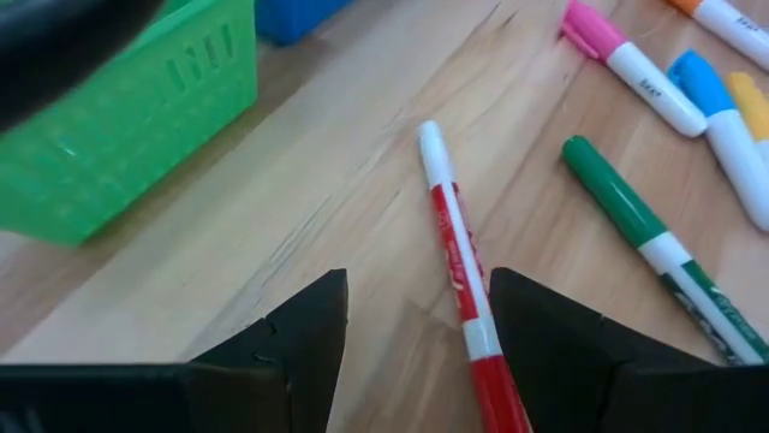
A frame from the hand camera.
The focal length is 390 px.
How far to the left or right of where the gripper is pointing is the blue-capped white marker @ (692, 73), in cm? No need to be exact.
12 cm right, roughly.
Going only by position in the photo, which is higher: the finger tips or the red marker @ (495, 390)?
In the photo, the finger tips appear higher than the red marker @ (495, 390).
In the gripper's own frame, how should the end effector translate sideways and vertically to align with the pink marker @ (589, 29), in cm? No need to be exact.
Move 8 cm right and 8 cm up.
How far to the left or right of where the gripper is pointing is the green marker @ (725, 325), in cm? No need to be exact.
9 cm right, roughly.
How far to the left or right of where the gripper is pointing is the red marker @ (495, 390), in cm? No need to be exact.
2 cm right, roughly.
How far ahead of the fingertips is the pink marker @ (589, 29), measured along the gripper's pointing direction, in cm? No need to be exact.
About 10 cm, forward only.
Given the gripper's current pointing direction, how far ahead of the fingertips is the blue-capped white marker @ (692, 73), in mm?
82 mm from the fingertips.
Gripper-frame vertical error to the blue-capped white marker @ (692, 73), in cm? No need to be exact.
Move 6 cm up.
